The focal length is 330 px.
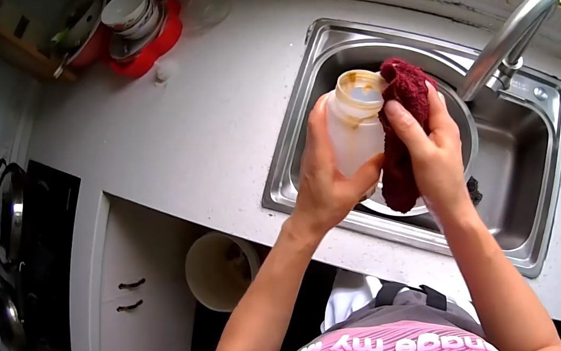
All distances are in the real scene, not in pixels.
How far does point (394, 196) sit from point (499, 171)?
0.549 m

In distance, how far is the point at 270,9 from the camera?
731mm

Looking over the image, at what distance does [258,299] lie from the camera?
0.352m

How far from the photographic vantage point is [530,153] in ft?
2.040

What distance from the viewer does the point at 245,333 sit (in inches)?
13.71

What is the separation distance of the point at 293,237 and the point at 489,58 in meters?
0.284

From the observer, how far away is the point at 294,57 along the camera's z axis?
693 mm

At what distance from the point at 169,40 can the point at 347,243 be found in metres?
0.690

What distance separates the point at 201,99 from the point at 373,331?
2.107 ft

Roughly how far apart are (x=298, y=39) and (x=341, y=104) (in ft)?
1.594

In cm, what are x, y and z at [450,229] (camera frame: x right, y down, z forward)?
(15.5, 4.7, 27.1)

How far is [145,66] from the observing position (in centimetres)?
81.5

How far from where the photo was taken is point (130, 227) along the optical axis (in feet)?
3.236

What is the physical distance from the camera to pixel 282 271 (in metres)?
0.344

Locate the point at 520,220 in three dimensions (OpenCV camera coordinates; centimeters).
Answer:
(55.4, 9.1, 61.4)

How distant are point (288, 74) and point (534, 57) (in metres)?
0.543

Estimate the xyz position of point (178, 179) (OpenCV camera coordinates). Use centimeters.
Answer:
(-23.9, 0.3, 74.2)

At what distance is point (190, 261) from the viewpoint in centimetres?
121.9
